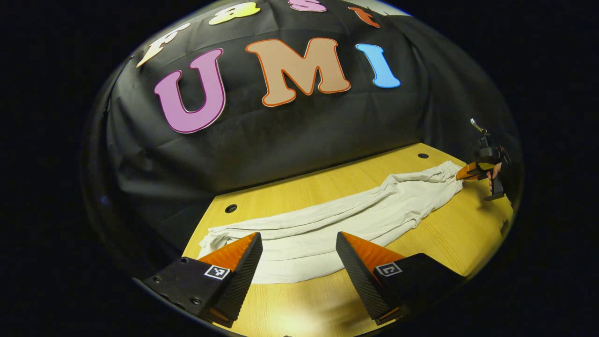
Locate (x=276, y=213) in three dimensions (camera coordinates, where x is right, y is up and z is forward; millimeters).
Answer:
(-71, -149, 448)

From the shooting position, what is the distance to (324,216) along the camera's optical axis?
0.370m

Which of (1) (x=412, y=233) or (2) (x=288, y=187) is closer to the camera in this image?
(1) (x=412, y=233)

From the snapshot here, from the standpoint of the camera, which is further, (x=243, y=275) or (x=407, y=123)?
(x=407, y=123)

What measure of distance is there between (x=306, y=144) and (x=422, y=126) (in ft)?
2.265

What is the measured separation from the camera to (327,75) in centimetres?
42.3

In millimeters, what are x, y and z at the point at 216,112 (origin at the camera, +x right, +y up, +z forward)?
(-266, 217, 394)

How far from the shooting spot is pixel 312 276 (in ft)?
0.751

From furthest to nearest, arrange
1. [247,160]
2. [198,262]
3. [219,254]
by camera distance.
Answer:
[247,160] > [219,254] > [198,262]

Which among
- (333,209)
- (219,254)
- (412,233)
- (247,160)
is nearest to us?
(219,254)

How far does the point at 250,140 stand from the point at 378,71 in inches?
24.78

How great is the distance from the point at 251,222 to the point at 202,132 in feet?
1.245

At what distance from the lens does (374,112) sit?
524 millimetres

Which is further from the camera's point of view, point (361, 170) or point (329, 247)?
point (361, 170)

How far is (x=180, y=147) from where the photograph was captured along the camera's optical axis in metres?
0.424

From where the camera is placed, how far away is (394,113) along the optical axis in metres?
0.535

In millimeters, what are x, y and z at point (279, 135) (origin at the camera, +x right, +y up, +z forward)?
(-72, 143, 506)

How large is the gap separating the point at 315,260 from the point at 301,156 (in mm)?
416

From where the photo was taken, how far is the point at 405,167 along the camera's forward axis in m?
0.485

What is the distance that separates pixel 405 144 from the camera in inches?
25.02

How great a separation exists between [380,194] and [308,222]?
0.224 metres

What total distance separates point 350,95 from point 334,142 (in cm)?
22.5

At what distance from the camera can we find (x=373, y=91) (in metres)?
0.479
